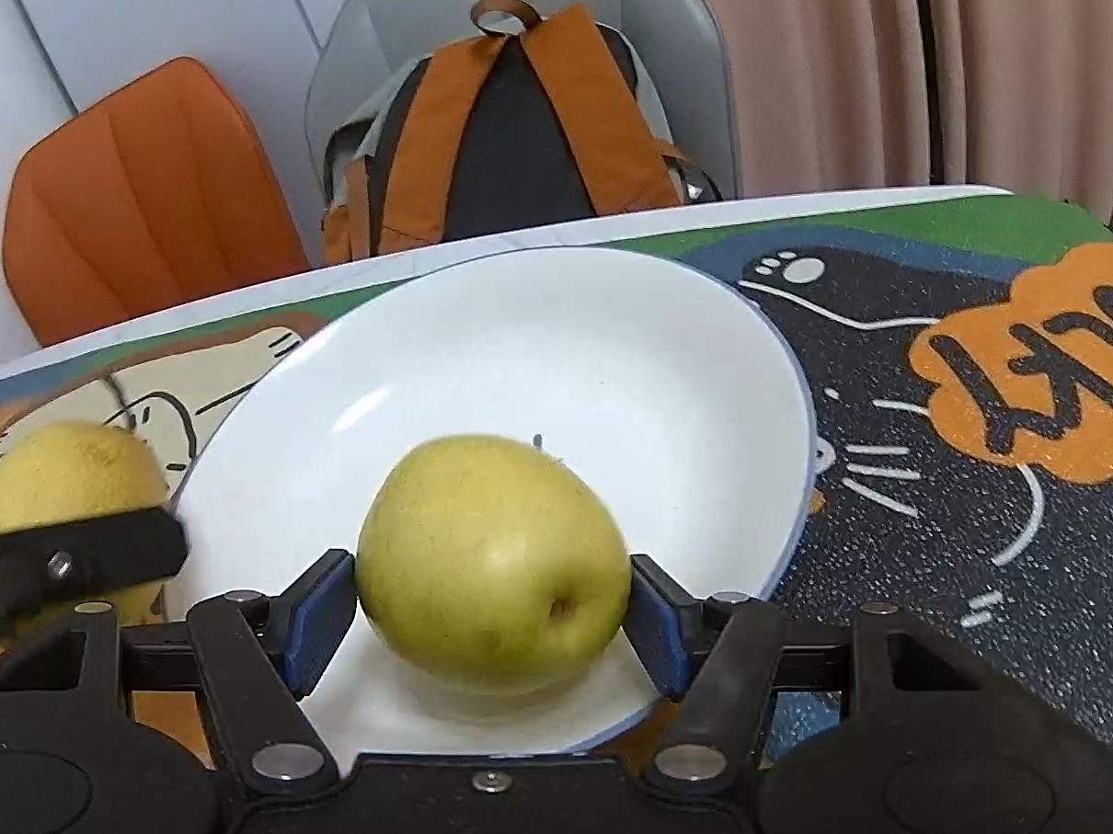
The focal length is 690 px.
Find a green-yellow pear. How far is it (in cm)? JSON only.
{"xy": [494, 565], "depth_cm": 11.3}
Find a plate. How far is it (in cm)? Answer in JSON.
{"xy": [636, 367], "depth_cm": 23.1}
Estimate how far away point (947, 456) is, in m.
0.180
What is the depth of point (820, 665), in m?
0.084
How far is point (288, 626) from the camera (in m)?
0.101
